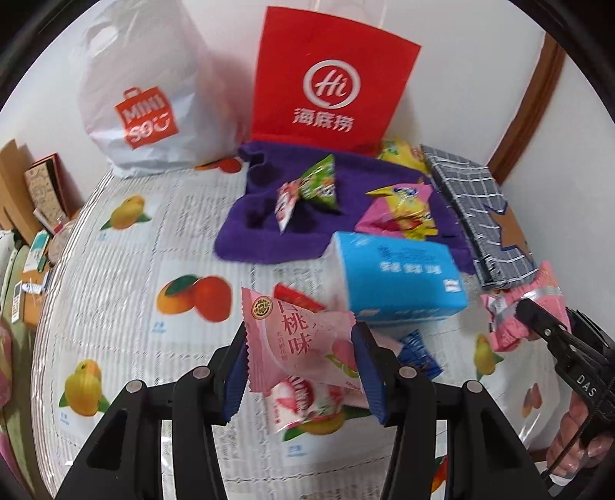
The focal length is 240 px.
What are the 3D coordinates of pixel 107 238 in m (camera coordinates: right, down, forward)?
(-0.262, -0.039, 0.235)

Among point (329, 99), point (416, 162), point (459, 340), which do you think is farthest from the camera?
point (416, 162)

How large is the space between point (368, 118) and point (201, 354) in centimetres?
40.0

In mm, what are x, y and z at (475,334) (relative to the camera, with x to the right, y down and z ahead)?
(244, 95, 260)

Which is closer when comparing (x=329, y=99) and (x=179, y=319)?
(x=179, y=319)

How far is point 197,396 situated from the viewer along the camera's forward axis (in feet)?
0.21

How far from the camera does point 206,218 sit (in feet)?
0.93

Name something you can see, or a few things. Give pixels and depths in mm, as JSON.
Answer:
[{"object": "strawberry-print packet", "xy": [303, 400], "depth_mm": 149}, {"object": "pink peach-flavour snack packet", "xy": [303, 342], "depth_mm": 109}, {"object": "fruit-print tablecloth", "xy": [127, 289], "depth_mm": 208}, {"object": "blue packet", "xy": [416, 353], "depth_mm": 213}]

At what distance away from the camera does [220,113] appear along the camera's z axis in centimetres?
28.4

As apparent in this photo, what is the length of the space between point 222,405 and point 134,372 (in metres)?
0.17

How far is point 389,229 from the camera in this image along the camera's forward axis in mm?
308

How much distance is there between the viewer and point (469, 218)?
0.33 m

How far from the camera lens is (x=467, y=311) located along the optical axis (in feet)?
0.92

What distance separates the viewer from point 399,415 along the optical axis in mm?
62

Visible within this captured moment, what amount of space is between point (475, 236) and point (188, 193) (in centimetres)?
45.8

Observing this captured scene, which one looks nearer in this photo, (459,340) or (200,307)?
(200,307)

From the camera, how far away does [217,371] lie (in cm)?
7.7

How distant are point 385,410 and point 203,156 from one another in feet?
1.28
